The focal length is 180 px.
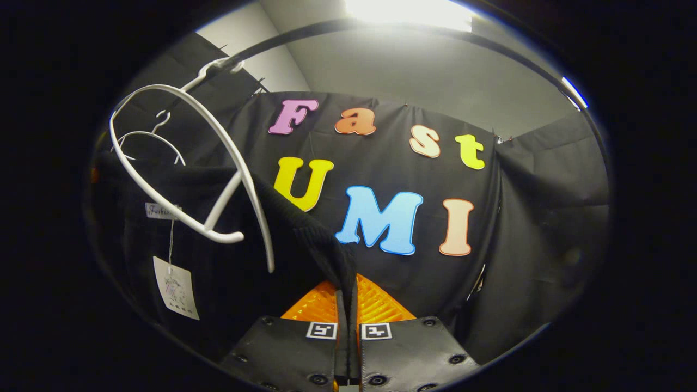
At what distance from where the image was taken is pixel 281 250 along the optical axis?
0.139 meters

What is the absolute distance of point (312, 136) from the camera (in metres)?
0.867

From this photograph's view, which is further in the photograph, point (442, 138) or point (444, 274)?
point (442, 138)

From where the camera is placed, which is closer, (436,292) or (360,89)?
(436,292)

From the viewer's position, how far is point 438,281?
2.056 ft

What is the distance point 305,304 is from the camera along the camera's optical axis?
0.291 feet

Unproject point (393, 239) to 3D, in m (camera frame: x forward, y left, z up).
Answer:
(0.704, -0.187, -0.192)

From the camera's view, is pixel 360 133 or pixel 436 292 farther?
pixel 360 133

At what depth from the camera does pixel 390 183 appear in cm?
76.3

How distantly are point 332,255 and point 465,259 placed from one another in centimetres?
79.0

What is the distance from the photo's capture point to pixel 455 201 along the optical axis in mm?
704

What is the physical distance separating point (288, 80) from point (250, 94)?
1.126m

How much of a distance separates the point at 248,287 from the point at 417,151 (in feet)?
2.872

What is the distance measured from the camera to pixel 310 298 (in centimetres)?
9.7

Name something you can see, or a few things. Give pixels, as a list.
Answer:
- paper tag (176, 294)

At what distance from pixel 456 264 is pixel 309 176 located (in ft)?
2.724

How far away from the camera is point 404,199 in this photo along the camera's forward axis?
0.739 meters

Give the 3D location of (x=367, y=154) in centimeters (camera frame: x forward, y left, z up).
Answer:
(81.1, -8.8, 24.7)
